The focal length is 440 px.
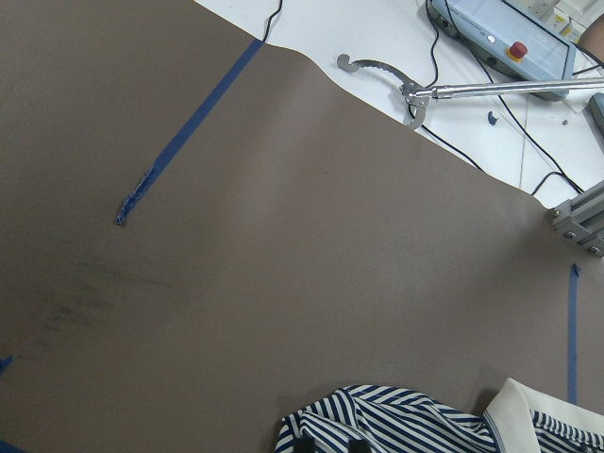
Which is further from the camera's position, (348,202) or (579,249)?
(579,249)

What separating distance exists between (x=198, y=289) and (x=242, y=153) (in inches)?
5.09

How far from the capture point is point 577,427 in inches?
14.16

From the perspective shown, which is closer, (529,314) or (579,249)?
(529,314)

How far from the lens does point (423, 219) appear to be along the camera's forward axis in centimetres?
41.5

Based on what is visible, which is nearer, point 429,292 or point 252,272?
point 252,272

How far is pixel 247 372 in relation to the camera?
0.965 feet

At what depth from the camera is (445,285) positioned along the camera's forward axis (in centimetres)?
38.7

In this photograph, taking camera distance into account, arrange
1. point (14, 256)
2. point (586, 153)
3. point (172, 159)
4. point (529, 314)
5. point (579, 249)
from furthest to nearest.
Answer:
point (586, 153)
point (579, 249)
point (529, 314)
point (172, 159)
point (14, 256)

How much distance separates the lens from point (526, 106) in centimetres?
78.3

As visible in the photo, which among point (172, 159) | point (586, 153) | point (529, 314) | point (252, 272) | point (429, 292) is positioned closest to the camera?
point (252, 272)

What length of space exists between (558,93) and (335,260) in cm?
66.4

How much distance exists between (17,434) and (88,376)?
44 mm

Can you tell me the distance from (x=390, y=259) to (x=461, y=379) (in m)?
0.111

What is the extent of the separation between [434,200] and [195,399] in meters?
0.286

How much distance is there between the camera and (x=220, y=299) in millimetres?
311

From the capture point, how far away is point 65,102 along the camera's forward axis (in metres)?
0.342

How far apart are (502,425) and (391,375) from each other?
0.294ft

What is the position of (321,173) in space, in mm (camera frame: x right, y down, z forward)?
(17, -51, 399)

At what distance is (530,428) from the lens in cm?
32.8

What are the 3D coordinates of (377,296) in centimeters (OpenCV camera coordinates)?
(6.1, 5.5, 35.7)

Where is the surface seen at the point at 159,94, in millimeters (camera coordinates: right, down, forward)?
(-122, -115, 377)

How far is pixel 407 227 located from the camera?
1.325 feet
